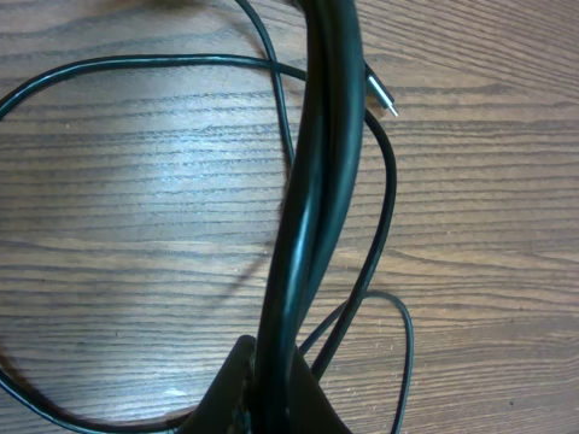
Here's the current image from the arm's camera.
**Where along the depth axis is the spot at pixel 70,398, counting from the camera?**
approx. 188 mm

**Say whether the spot at pixel 30,330 sits closer to the lens than the spot at pixel 513,164 does. (yes/no)**
yes

**Looking at this photo, is the spot at pixel 450,151 or the spot at pixel 257,147 farther from where the picture was taken?**
the spot at pixel 450,151

**Find which of the spot at pixel 76,244 and the spot at pixel 420,97 lies farther from the camera.**
the spot at pixel 420,97

**Roughly how far is the spot at pixel 76,244 from the spot at pixel 70,398 in the actual scene?**
approx. 78 mm

